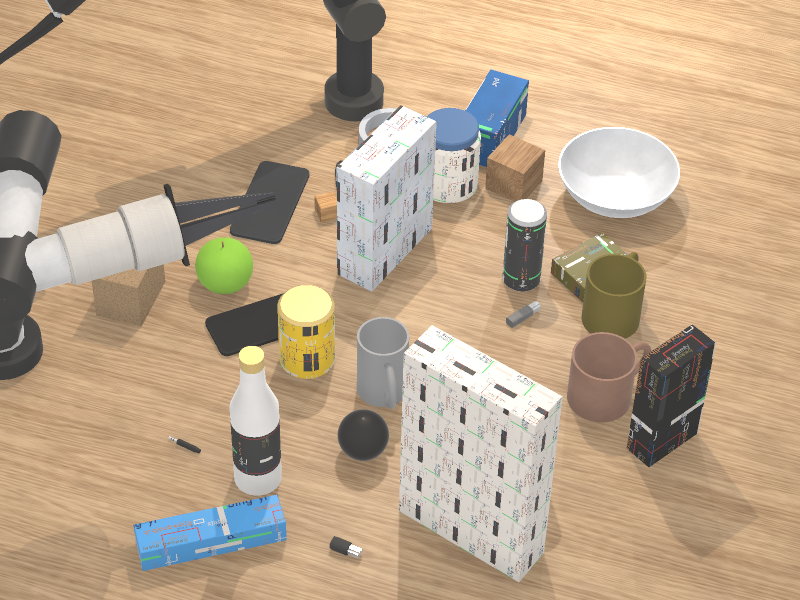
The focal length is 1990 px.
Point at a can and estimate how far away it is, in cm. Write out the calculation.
Location: (524, 245)
Edge pixels: (505, 243), (543, 247)
Size in pixels = √((543 − 505)² + (247 − 243)²) = 38 px
Physical size ≈ 5.1 cm
Depth = focal length × physical size / size in pixels = 1990 × 5.1 / 38 = 267.1 cm
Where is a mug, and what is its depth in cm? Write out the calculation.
Location: (381, 361)
Edge pixels: (383, 317), (383, 406)
Size in pixels = 406 − 317 = 89 px
Physical size ≈ 11.7 cm
Depth = focal length × physical size / size in pixels = 1990 × 11.7 / 89 = 261.6 cm
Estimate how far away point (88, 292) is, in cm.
273.5
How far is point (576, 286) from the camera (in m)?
2.73
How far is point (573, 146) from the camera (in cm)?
288.9
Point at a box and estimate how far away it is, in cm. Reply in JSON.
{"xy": [670, 395], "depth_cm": 245.6}
